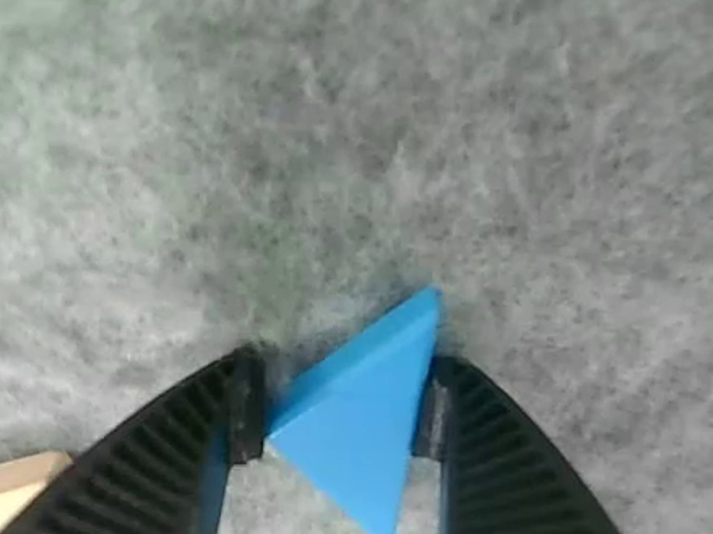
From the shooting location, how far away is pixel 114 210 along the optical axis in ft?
0.327

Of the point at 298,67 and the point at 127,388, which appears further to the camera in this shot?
the point at 127,388

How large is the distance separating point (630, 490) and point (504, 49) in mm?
76

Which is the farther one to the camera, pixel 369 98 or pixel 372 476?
pixel 372 476

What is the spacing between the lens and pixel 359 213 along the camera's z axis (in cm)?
10.0

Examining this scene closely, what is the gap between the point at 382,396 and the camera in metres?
0.108

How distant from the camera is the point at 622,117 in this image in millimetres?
95

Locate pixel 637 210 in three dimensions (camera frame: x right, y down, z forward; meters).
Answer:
(0.038, -0.008, 0.101)

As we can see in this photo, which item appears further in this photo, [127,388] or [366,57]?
[127,388]

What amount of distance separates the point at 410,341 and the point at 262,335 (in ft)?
0.072

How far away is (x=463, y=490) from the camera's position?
94 millimetres

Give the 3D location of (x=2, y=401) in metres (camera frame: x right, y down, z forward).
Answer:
(-0.055, 0.021, 0.113)

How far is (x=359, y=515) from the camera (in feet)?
0.386

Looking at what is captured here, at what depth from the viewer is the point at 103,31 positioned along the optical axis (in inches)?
3.51

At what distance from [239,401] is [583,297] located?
52 mm

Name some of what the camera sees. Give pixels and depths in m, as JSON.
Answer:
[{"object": "blue triangle", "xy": [353, 419], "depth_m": 0.109}]

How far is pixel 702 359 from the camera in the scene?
0.366 ft
